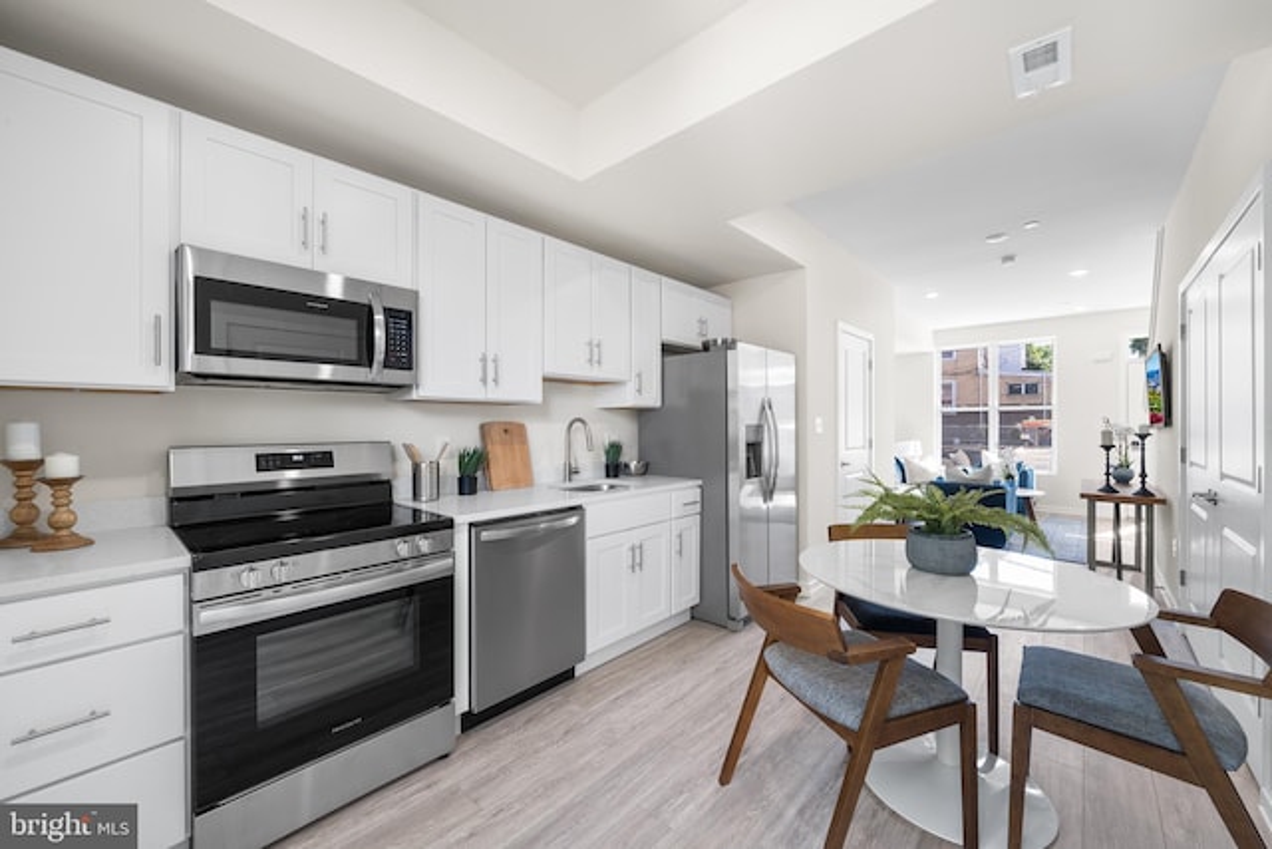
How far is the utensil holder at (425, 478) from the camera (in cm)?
257.0
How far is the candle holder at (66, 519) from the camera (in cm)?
163.9
